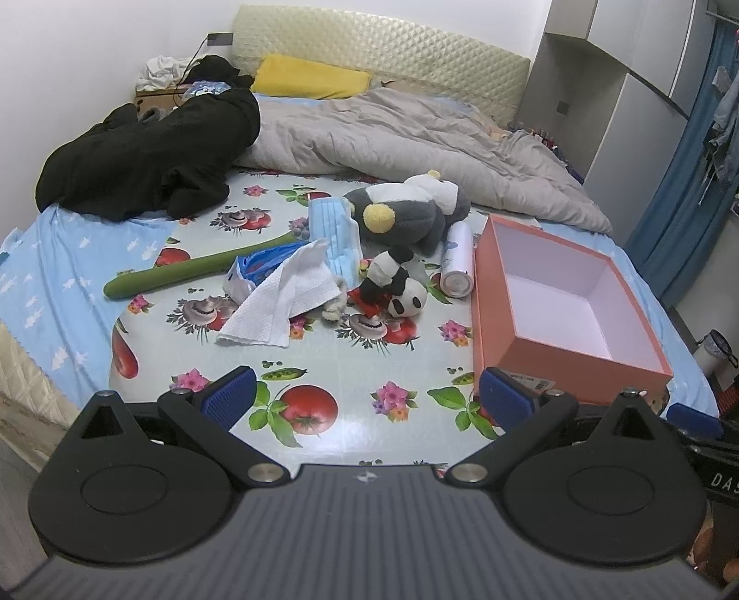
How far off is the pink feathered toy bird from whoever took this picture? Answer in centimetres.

I don't see the pink feathered toy bird anywhere in the frame.

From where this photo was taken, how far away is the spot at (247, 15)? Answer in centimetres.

That's 151.1 centimeters.

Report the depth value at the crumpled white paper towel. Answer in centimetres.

Looks like 48.9 centimeters.

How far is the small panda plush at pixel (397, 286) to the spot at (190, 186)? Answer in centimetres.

47.3 centimeters

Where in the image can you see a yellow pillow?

(310, 76)

